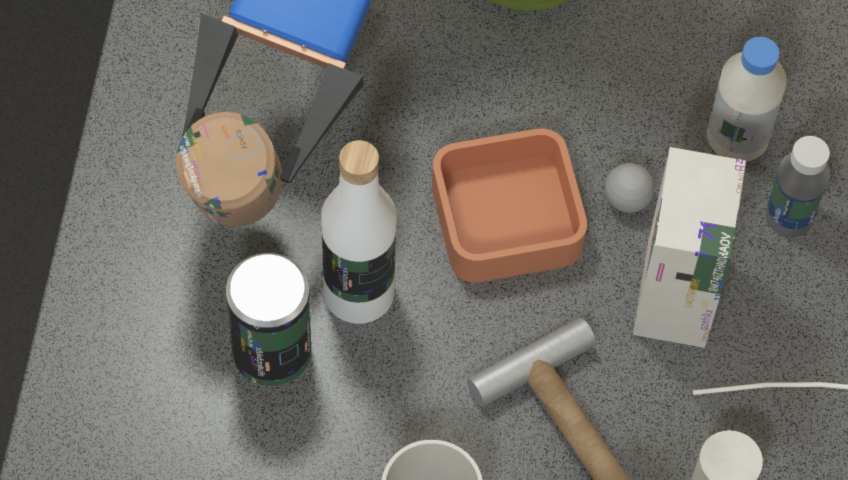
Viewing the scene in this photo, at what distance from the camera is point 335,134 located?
212.7 cm

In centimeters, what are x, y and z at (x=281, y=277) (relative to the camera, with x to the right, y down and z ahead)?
(-11.3, 3.0, 192.4)

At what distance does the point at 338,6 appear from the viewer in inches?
77.29

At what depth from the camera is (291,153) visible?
1.957 metres

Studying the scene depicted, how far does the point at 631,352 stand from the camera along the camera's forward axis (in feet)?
6.681

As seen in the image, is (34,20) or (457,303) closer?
(457,303)

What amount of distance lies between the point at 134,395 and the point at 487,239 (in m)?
0.329

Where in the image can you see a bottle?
(799, 188)

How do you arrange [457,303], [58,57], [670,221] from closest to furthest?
[670,221]
[457,303]
[58,57]

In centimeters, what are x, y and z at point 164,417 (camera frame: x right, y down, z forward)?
(-21.4, 14.6, 199.8)

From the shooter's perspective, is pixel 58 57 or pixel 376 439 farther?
pixel 58 57

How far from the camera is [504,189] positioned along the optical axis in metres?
2.102

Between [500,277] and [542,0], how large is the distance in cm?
27.4

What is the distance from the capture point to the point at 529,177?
6.917 ft

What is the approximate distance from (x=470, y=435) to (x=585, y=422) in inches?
3.78

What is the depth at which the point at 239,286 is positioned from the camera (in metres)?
1.920

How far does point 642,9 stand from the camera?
2196 mm

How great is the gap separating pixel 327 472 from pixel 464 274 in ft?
0.690
